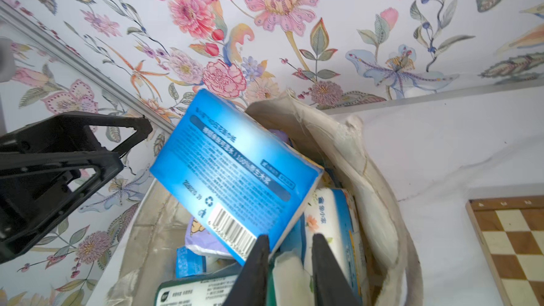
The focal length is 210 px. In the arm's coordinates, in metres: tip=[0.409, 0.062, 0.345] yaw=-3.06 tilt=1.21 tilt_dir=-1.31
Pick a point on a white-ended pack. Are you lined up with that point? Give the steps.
White-ended pack: at (293, 285)
Spot straight below the gripper: (380, 300)
Gap right in the picture ≈ -0.034 m
Gap up in the picture ≈ -0.005 m (as if seen from straight overhead; perspective puts the point's pixel above the landing spot)
Picture right, in the arm's axes = (cos(yaw), sin(yaw)) = (cos(-3.06), sin(-3.06)) = (-0.997, -0.082)
Picture up, in the arm's axes = (-sin(yaw), cos(yaw)) = (0.082, -0.997)
Move = gap right × picture right + gap up × picture up = -0.034 × (-0.997, -0.082) + (-0.005) × (0.082, -0.997) = (0.033, 0.008) m
Goal = tip + move = (0.409, 0.062) + (0.033, 0.008) = (0.442, 0.070) m
Distance to move = √(0.033² + 0.008²) = 0.034 m
Lined up (within 0.02 m)? 0.034 ≥ 0.02, so no
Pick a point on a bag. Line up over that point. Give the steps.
Bag: at (368, 176)
Spot straight below the gripper: (380, 300)
Gap right in the picture ≈ 0.038 m (as if seen from straight overhead; perspective puts the point's pixel left of the landing spot)
Gap up in the picture ≈ 0.060 m
Picture right, in the arm's axes = (cos(yaw), sin(yaw)) = (cos(-3.06), sin(-3.06)) = (-0.997, -0.082)
Picture up, in the arm's axes = (-sin(yaw), cos(yaw)) = (0.082, -0.997)
Move = gap right × picture right + gap up × picture up = 0.038 × (-0.997, -0.082) + 0.060 × (0.082, -0.997) = (-0.033, -0.063) m
Goal = tip + move = (0.409, 0.062) + (-0.033, -0.063) = (0.376, -0.001) m
Distance to move = √((-0.033)² + (-0.063)²) = 0.071 m
Lined up before moving (within 0.02 m)? 0.071 ≥ 0.02, so no
